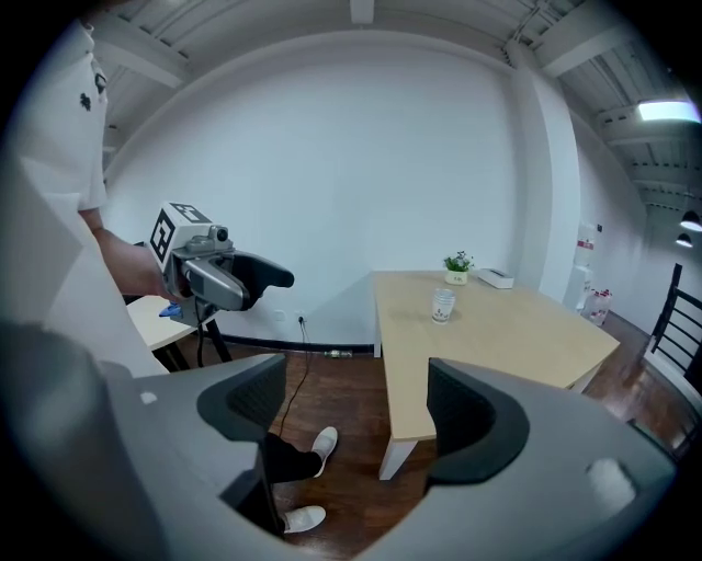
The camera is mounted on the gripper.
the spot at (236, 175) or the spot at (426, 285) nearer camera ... the spot at (426, 285)
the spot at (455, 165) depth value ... 896 millimetres
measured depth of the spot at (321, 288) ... 1234 millimetres
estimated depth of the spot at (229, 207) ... 1094 millimetres
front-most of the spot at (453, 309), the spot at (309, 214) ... the spot at (453, 309)
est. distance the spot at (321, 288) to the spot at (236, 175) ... 1133 millimetres
